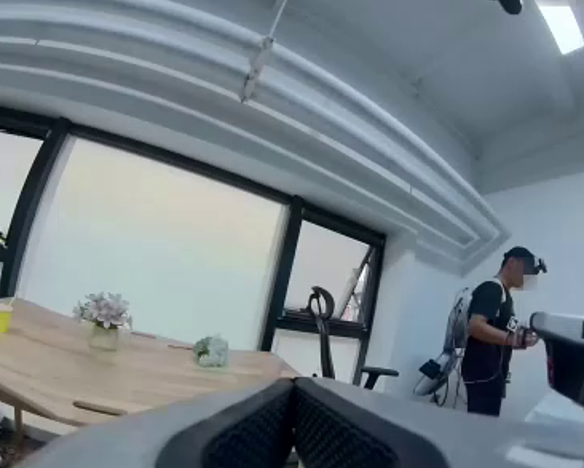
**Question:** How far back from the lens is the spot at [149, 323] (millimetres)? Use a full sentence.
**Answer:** From where the picture was taken, the spot at [149, 323] is about 1282 mm away.

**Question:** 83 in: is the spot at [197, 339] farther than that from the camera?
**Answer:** No.

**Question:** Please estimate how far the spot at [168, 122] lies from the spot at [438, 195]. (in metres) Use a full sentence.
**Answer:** Taking depth into account, the spot at [168, 122] and the spot at [438, 195] are 1.834 m apart.

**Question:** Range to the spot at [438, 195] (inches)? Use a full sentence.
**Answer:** The spot at [438, 195] is at a depth of 65.1 in.

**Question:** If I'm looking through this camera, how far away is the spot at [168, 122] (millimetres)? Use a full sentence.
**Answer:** The spot at [168, 122] has a depth from the camera of 1185 mm.

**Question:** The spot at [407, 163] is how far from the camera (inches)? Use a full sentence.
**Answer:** From where the picture was taken, the spot at [407, 163] is about 58.0 in away.

